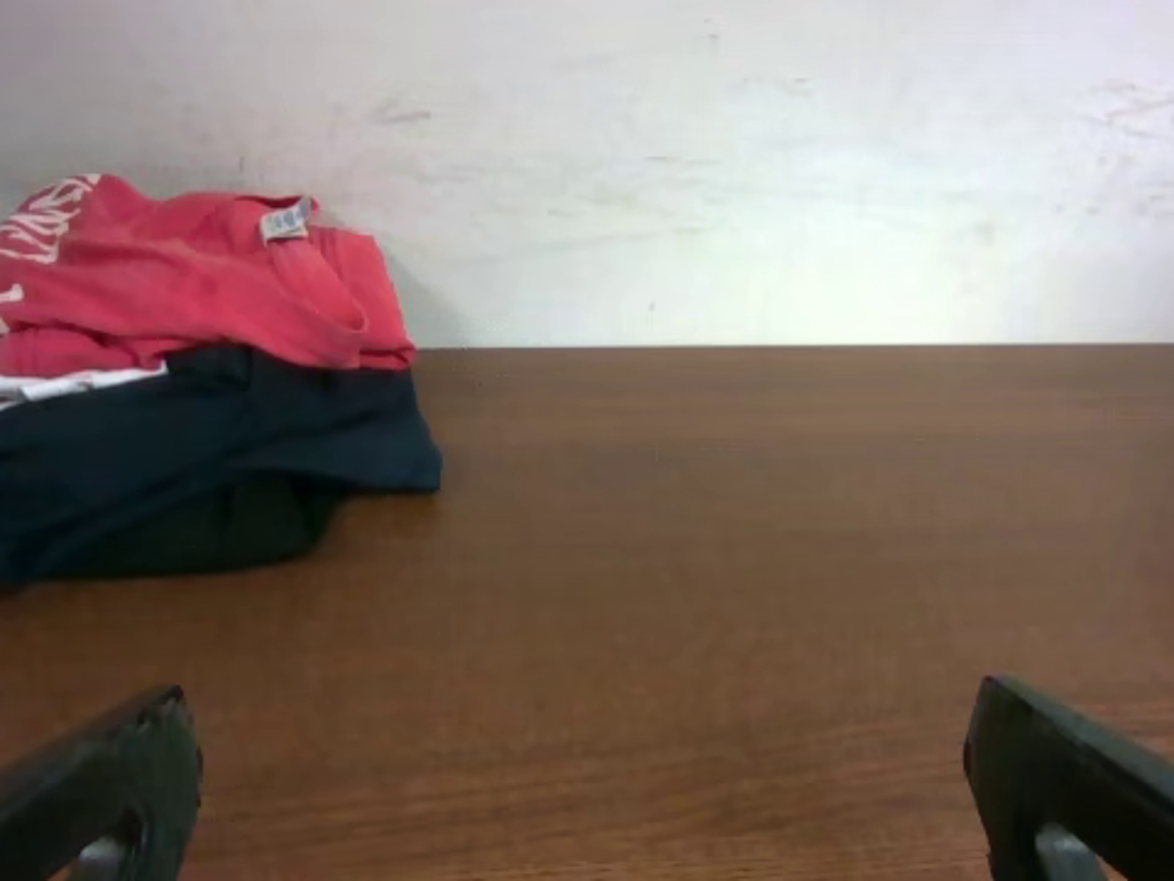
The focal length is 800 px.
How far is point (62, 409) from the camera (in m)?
0.372
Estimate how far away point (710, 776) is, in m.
0.291
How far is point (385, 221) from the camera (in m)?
0.570
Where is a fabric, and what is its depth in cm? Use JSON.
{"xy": [25, 490], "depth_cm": 34.7}
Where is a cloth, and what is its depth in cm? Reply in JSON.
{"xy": [123, 277], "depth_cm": 39.3}
